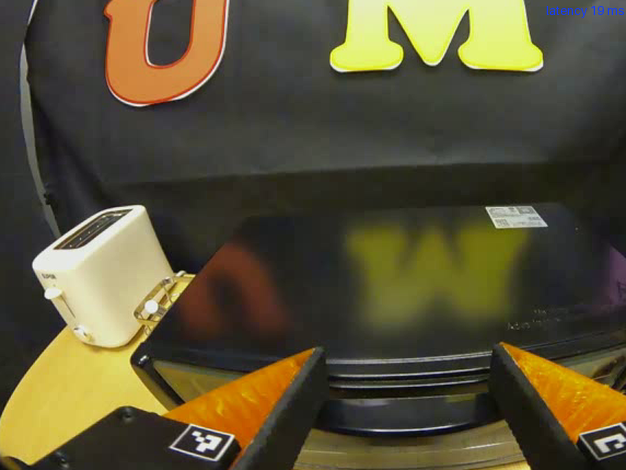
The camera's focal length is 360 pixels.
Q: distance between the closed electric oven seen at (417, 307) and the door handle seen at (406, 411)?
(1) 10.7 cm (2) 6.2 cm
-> 2
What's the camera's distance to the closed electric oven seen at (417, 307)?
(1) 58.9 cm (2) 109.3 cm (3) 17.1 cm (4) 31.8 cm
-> 3
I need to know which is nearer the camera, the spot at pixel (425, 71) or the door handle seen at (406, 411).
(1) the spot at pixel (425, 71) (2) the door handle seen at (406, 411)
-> 2
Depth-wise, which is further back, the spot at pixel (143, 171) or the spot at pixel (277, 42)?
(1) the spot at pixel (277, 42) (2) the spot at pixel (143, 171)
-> 2
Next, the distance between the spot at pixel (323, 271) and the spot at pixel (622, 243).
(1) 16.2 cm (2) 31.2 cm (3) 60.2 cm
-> 3
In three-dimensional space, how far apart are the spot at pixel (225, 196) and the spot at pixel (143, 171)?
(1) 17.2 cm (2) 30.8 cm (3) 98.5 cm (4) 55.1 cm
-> 1
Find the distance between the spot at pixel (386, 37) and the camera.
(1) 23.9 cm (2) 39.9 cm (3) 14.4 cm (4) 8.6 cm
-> 2
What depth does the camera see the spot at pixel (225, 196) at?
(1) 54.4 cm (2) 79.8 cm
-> 1
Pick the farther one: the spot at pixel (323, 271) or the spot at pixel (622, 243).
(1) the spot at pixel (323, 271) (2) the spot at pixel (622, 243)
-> 2
